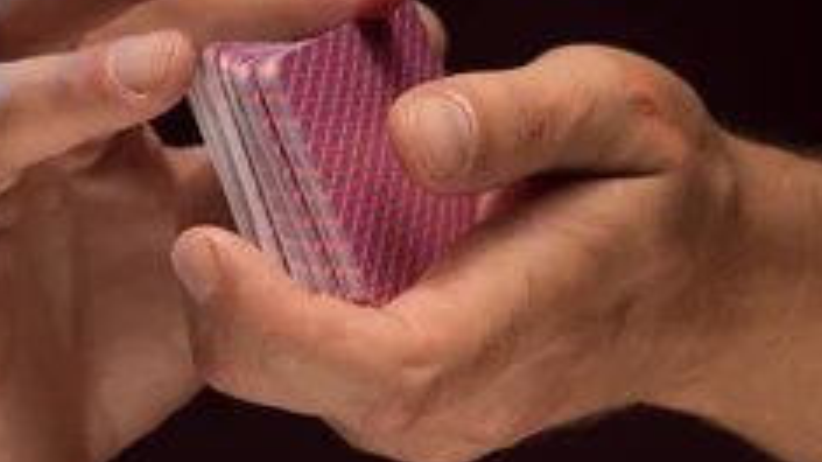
Estimate the camera's range to pixel 785,299. 0.863m.
Report the depth value at the playing card at 327,155. 0.797m.
For this image, determine the depth of pixel 816,243. 0.867m.
how far away is pixel 376,208 from the camera in this shot 0.800m.
